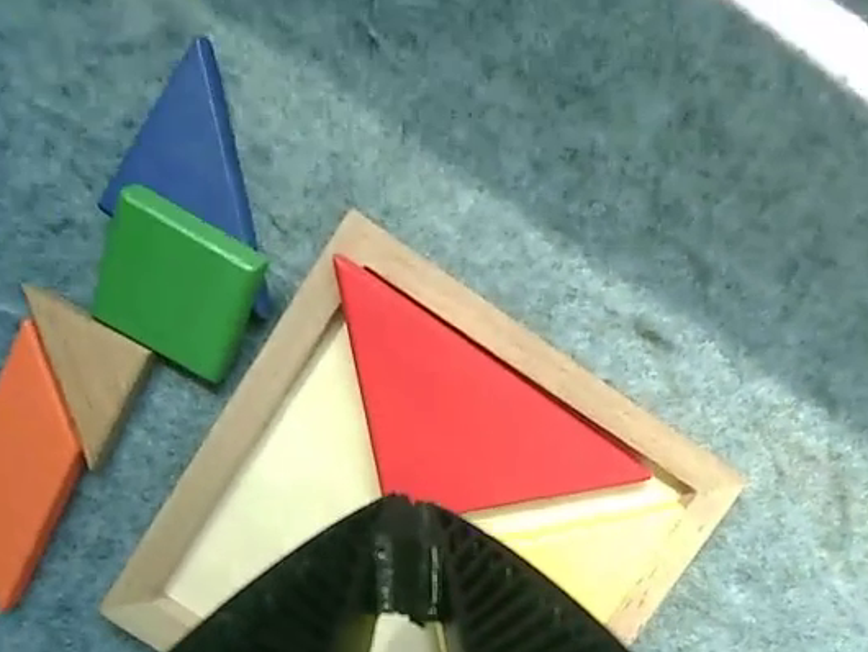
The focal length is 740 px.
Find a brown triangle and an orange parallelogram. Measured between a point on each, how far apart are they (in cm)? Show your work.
Brown triangle: at (89, 374), depth ≈ 18.2 cm
Orange parallelogram: at (20, 461), depth ≈ 18.4 cm
Difference in the image plane ≈ 2.8 cm
Depth difference = 18.4 - 18.2 = 0.2 cm
Total distance = sqrt(difference in the image plane^2 + depth difference^2) = sqrt(2.8^2 + 0.2^2) = 2.8 cm
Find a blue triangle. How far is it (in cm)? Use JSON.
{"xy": [187, 136], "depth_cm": 17.5}
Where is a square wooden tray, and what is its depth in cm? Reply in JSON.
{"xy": [241, 425], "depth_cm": 18.5}
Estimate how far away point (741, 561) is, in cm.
19.9
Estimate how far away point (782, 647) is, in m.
0.202
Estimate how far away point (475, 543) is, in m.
0.118
